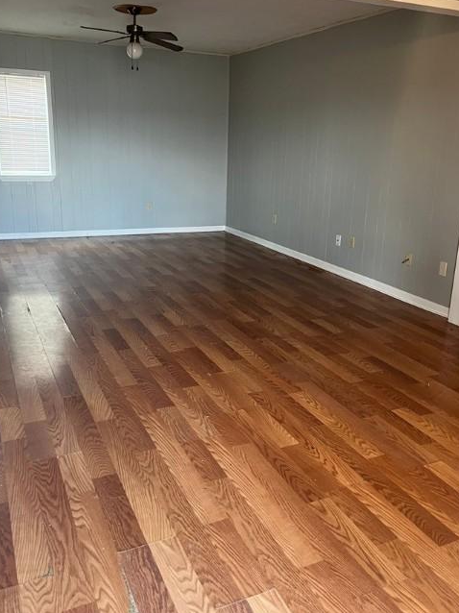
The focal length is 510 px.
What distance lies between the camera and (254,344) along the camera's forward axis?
11.8ft

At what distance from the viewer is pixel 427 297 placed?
14.6 ft

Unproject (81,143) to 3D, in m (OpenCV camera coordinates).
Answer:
(-1.99, -2.18, 6.89)

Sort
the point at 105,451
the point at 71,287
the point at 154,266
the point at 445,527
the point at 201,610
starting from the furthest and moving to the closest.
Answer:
the point at 154,266
the point at 71,287
the point at 105,451
the point at 445,527
the point at 201,610

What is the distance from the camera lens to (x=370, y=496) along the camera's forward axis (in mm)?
2067

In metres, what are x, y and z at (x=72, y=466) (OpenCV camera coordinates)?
(-0.66, 0.68, 2.24)

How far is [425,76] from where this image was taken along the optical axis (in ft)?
13.9

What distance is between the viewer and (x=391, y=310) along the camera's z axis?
4.41 meters

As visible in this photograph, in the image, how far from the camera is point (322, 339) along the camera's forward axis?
371 cm

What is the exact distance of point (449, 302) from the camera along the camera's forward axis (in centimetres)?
419

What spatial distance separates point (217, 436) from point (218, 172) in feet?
19.4

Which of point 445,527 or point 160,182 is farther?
point 160,182

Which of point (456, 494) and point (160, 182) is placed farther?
point (160, 182)

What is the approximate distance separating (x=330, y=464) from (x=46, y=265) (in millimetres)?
4261

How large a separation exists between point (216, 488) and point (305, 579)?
21.4 inches

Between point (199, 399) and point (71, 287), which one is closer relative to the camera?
point (199, 399)

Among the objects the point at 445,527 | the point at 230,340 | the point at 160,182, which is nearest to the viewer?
the point at 445,527

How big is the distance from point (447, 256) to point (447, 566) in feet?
9.75

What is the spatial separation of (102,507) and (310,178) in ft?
15.3

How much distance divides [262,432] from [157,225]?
219 inches

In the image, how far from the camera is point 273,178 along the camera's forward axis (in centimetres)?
657

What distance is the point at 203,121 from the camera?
24.5 ft

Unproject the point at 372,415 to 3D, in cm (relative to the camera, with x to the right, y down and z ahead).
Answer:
(74, 57, 268)
